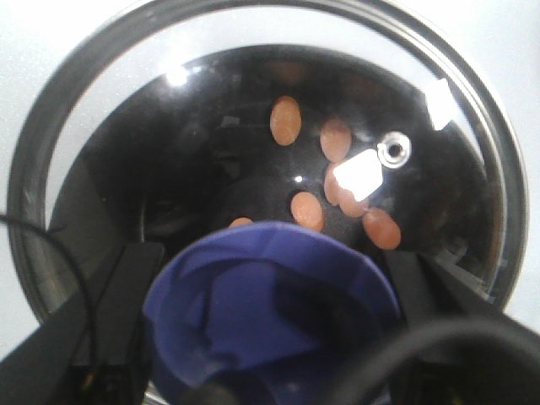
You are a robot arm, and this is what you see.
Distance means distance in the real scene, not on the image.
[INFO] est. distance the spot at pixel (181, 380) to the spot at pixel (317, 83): 11 centimetres
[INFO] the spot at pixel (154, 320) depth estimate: 8 centimetres
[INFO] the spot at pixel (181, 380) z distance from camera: 8 centimetres
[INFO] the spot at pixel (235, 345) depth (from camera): 9 centimetres
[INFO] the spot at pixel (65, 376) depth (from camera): 6 centimetres
